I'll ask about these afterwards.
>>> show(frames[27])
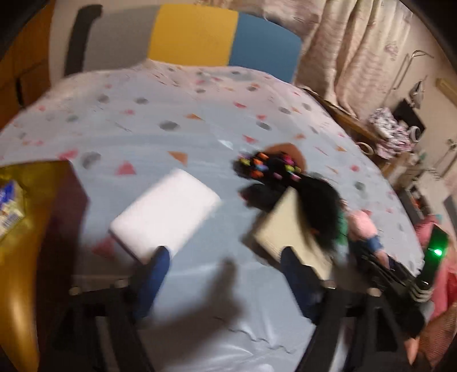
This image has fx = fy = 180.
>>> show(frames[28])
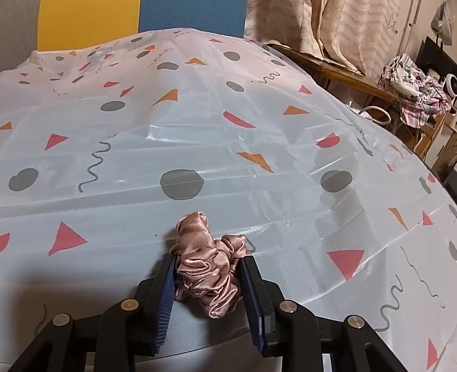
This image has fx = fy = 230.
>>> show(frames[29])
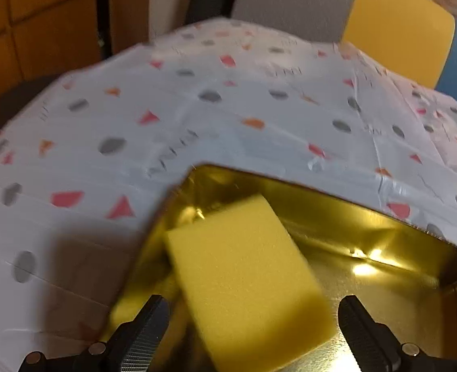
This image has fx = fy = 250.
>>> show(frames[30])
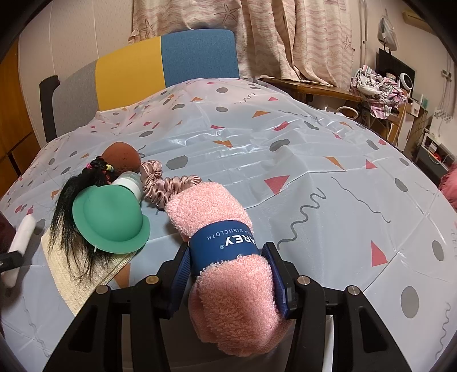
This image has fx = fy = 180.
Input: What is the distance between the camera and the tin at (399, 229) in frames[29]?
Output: Its depth is about 14.9 cm.
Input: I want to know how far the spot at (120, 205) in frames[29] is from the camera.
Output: It's about 19.7 cm away.
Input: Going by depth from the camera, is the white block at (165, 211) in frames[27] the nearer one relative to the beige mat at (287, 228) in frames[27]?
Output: Yes.
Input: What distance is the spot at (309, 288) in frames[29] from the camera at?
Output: About 12.6 cm from the camera.
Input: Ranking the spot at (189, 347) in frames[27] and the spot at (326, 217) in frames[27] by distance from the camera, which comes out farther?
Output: The spot at (326, 217) in frames[27] is further away.
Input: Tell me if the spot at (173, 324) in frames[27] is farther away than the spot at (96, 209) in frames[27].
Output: No.
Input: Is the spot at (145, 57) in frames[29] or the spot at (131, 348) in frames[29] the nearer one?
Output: Closer: the spot at (131, 348) in frames[29]
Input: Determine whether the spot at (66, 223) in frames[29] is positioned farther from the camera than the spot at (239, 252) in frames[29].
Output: Yes.
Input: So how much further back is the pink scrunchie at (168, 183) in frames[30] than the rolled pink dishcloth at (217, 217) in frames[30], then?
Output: 5.3 cm farther.
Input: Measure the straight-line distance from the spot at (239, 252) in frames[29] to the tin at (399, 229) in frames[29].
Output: Around 12.0 cm, point to point.
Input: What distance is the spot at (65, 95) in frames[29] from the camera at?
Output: 33.1 cm.
